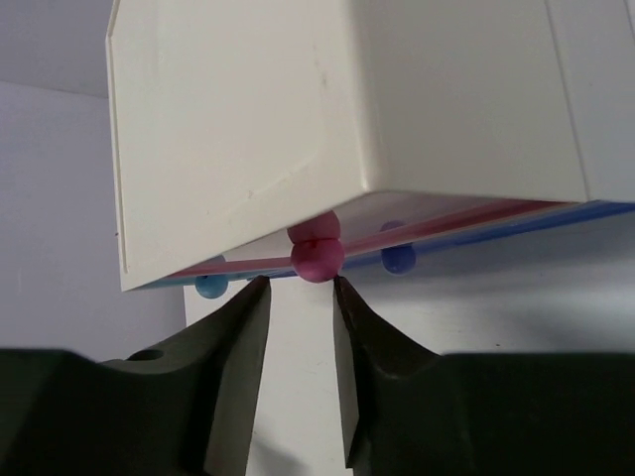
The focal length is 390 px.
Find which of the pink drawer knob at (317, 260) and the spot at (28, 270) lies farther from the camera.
The spot at (28, 270).
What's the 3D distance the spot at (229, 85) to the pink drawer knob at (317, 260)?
6.0 centimeters.
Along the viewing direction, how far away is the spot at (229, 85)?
9.9 centimeters.
